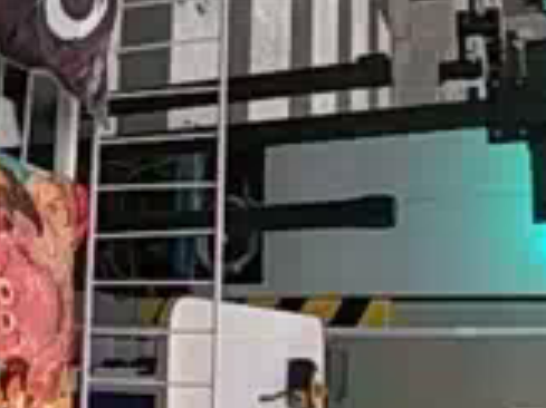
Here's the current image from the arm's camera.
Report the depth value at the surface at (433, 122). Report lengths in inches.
51.3 inches
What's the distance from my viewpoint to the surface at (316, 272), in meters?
2.041 meters
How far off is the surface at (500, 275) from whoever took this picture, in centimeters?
188.0 centimeters
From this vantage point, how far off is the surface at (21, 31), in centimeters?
32.6 centimeters
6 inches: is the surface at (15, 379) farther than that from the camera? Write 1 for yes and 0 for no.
1
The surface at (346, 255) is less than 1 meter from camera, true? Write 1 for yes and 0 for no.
0
